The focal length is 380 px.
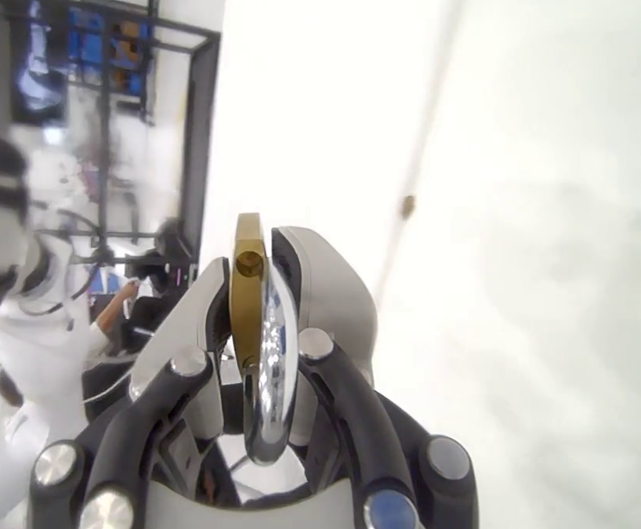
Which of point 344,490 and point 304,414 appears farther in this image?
point 304,414

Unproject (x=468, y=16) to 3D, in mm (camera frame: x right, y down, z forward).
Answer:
(73, -122, 194)

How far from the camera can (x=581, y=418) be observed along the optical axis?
0.157 m

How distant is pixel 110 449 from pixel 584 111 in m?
0.189

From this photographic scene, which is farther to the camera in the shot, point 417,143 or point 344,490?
point 417,143

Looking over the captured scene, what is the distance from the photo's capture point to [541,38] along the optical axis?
0.546 ft

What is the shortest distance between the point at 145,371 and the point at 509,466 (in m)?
0.174

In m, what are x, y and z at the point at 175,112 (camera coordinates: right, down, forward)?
(-1.480, -1.552, 3.659)

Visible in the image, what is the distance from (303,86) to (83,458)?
1.058ft

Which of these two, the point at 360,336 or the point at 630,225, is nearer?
the point at 360,336

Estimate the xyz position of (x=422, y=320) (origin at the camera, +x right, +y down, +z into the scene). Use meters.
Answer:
(0.056, 0.032, 0.224)

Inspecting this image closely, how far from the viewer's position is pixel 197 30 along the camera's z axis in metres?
1.136

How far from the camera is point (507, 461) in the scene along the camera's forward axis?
18.2 cm

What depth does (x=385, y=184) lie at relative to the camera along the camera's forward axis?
246 mm

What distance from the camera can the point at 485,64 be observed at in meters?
0.188

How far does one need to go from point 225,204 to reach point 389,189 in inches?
12.33

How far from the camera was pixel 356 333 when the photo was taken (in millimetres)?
100

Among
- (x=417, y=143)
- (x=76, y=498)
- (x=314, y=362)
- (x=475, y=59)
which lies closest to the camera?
(x=76, y=498)

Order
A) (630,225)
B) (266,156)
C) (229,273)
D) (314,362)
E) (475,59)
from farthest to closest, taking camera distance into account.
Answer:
(266,156)
(475,59)
(630,225)
(229,273)
(314,362)

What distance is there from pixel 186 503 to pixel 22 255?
30.9 centimetres

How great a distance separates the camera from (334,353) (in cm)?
8.7

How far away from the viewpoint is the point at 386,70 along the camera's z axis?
0.241m

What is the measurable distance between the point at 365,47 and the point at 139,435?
0.270 m
